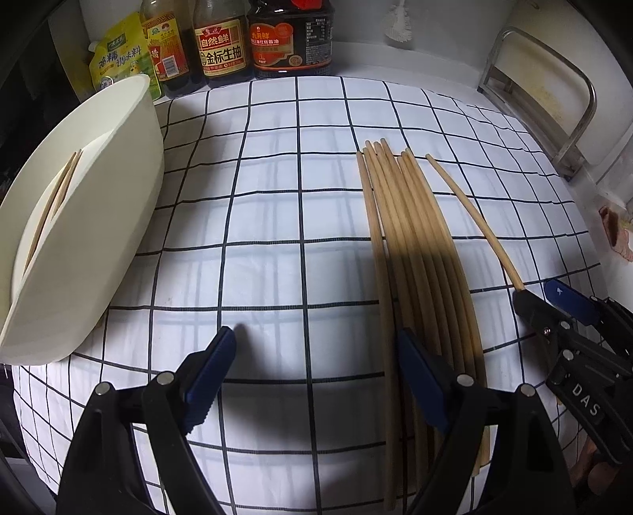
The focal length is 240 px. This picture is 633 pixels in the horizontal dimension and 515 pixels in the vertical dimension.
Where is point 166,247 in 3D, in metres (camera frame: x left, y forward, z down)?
(0.099, 0.138, -0.012)

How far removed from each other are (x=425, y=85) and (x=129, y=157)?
36.9 centimetres

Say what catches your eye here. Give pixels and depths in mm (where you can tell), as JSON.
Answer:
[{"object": "white tub", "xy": [99, 222]}, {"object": "yellow pouch", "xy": [119, 56]}, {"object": "checked cloth", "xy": [269, 222], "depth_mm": 146}]

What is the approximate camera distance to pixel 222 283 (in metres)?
0.13

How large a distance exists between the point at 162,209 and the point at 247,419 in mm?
152

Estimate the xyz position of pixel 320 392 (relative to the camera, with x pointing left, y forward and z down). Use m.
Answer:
(-0.002, 0.108, 0.062)

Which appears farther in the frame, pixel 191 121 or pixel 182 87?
pixel 182 87

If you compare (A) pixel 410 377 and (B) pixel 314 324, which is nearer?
(A) pixel 410 377

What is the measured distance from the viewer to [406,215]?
5.82 inches

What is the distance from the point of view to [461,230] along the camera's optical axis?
0.481 ft

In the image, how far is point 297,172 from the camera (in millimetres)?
163

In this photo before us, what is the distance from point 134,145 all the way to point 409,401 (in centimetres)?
20.2

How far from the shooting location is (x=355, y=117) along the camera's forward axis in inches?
7.49

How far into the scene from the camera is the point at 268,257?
13.6cm

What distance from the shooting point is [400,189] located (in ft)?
0.52

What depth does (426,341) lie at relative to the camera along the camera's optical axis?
0.12 m

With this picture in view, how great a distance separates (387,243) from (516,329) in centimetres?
11.1

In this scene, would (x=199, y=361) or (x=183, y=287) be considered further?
(x=183, y=287)
